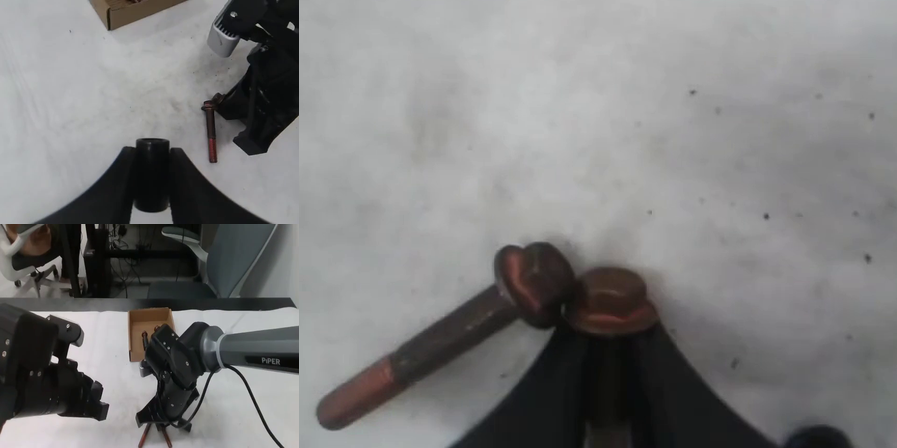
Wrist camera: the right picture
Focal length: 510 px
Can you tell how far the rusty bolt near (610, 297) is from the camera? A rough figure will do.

10 centimeters from the camera.

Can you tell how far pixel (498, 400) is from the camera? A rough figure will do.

13 centimeters from the camera.

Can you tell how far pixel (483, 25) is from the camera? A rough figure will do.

11 centimeters from the camera.

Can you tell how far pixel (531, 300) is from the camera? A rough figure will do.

10 centimeters from the camera.

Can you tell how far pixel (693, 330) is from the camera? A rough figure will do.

12 centimeters from the camera.

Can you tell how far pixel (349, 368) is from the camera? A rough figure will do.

13 centimeters from the camera.

